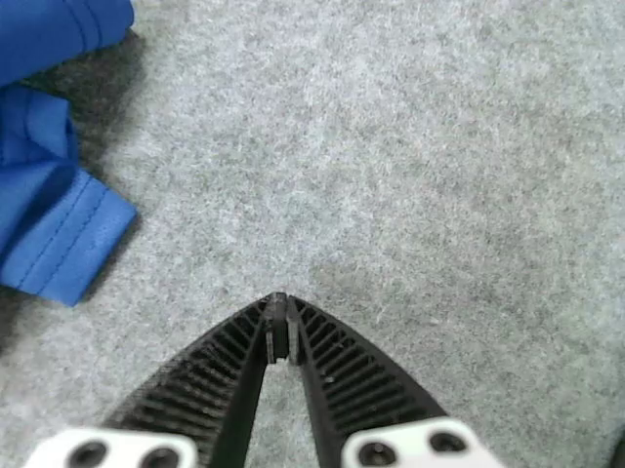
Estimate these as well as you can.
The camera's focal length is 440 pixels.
**How much farther into the scene does the spot at column 380, row 205 lie than the blue shirt located at column 44, row 205? [cm]**
roughly 2.3 centimeters

**How much farther into the scene does the spot at column 460, row 122 lie than the spot at column 23, row 209? [cm]**
roughly 3.3 centimeters

**Roughly how far is the blue shirt located at column 44, row 205 from the spot at column 380, row 205 in the actual scene? [cm]**
roughly 10.7 centimeters

**how far away is the spot at column 426, row 60 from the camera in this shot
[cm]**
roughly 16.2 centimeters

**Please report the distance between the lens and the spot at column 208, row 275. [cm]**
roughly 14.9 centimeters

**Along the viewing direction, how far away is the spot at column 305, row 415? [cm]**
roughly 14.8 centimeters

